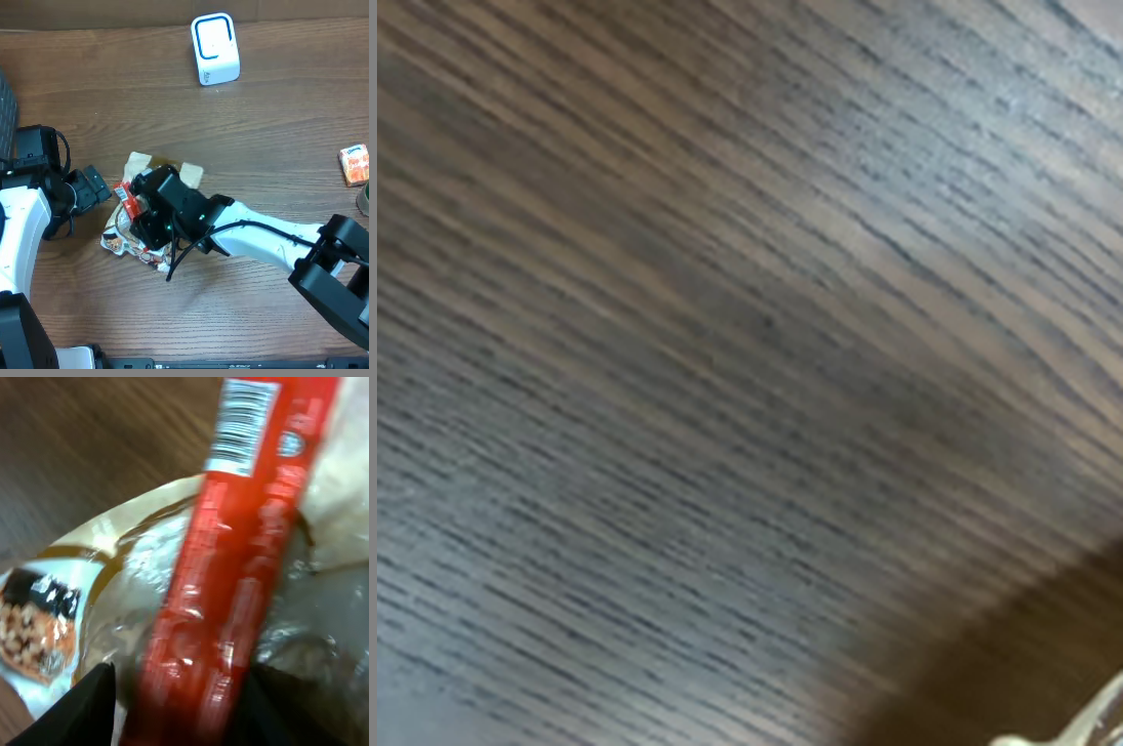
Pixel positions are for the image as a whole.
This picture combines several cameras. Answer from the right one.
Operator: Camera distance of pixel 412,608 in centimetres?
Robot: It's 17 centimetres away.
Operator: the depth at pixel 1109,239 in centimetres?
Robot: 15 centimetres from the camera.
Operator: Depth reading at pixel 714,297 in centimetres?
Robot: Looks like 16 centimetres.
